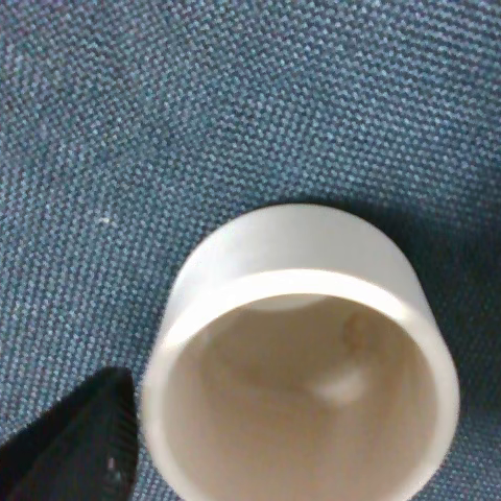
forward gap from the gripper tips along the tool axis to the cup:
19 mm
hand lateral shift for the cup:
left by 5 mm
